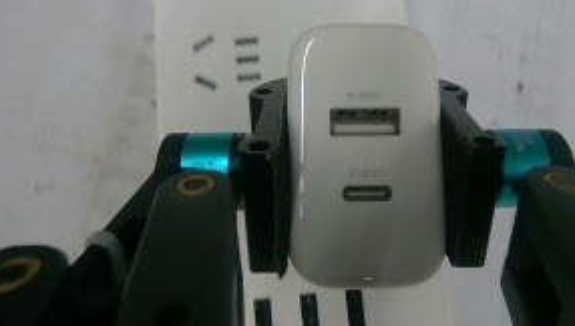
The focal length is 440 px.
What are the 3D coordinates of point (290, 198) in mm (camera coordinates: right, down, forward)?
(1, 8, 98)

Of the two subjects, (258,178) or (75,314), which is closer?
(75,314)

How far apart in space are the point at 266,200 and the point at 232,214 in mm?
16

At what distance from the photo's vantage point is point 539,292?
0.237 ft

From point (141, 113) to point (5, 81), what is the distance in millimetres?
56

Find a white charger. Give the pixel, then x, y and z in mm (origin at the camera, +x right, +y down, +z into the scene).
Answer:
[366,157], at (18, -1, 95)

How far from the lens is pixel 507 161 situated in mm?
87

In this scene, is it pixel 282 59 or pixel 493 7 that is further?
pixel 493 7

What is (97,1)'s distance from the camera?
18.2cm

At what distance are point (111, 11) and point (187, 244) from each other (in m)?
0.150

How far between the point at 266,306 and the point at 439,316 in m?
0.053

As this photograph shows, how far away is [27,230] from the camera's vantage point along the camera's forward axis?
170 mm

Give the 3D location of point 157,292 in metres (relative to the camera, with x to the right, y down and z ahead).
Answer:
(-0.016, 0.016, 0.057)

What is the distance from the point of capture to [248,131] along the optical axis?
142mm

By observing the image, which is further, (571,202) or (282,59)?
(282,59)

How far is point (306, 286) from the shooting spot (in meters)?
0.135

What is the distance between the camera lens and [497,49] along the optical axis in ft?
0.573

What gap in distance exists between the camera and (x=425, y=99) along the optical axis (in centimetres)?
9.6
